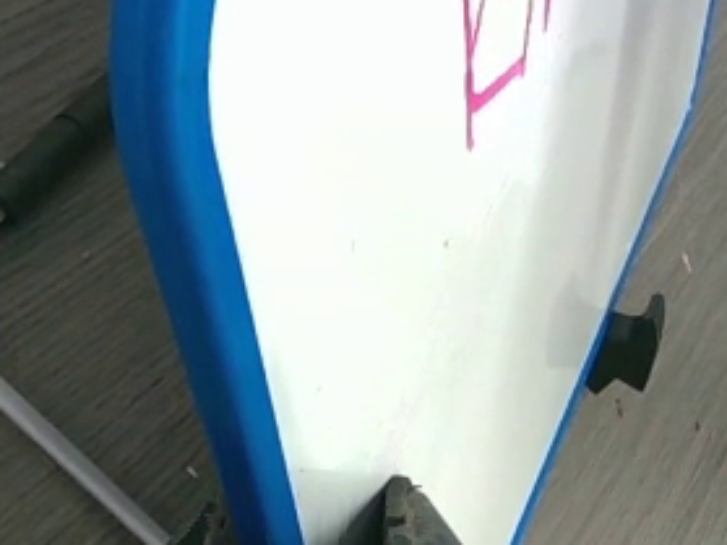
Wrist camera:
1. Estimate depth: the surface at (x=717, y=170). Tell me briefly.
Approximately 45.3 centimeters.
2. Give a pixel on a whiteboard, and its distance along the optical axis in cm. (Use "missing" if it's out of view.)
(x=548, y=225), 20.9 centimeters
